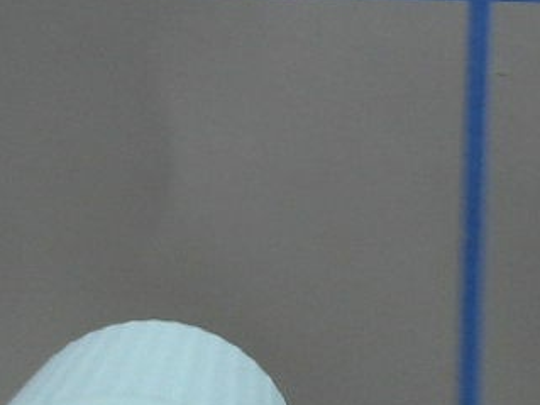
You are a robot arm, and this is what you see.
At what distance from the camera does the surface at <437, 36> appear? Roughly 36.4 cm.
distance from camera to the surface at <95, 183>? 36.5 cm.
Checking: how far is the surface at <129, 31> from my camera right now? It's about 35.8 cm away.
